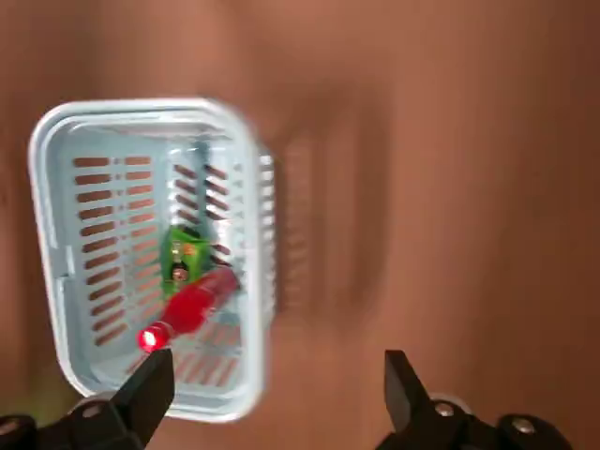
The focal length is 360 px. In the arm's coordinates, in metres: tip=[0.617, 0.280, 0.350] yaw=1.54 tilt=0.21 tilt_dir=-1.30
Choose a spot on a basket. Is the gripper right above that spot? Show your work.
Basket: at (124, 171)
Spot straight below the gripper: (347, 222)
Error right in the picture: about -0.269 m
Error up in the picture: about 0.072 m
Picture right, in the arm's axes = (cos(yaw), sin(yaw)) = (cos(1.54), sin(1.54)) = (0.031, 1.000)
Picture up, in the arm's axes = (-sin(yaw), cos(yaw)) = (-1.000, 0.031)
Move = error right * picture right + error up * picture up = -0.269 * (0.031, 1.000) + 0.072 * (-1.000, 0.031) = (-0.080, -0.267) m
New position = tip + move = (0.617, 0.280) + (-0.080, -0.267) = (0.537, 0.013) m
Distance to move = sqrt((-0.080)^2 + (-0.267)^2) = 0.279 m
Lined up (within 0.02 m)? 0.279 >= 0.02, so no
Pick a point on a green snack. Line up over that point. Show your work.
Green snack: at (186, 252)
Spot straight below the gripper: (347, 222)
Error right in the picture: about -0.220 m
Error up in the picture: about -0.043 m
Picture right, in the arm's axes = (cos(yaw), sin(yaw)) = (cos(1.54), sin(1.54)) = (0.031, 1.000)
Picture up, in the arm's axes = (-sin(yaw), cos(yaw)) = (-1.000, 0.031)
Move = error right * picture right + error up * picture up = -0.220 * (0.031, 1.000) + (-0.043) * (-1.000, 0.031) = (0.036, -0.221) m
New position = tip + move = (0.617, 0.280) + (0.036, -0.221) = (0.653, 0.059) m
Distance to move = sqrt(0.036^2 + (-0.221)^2) = 0.224 m
Lined up to begin with (within 0.02 m)? 0.224 >= 0.02, so no
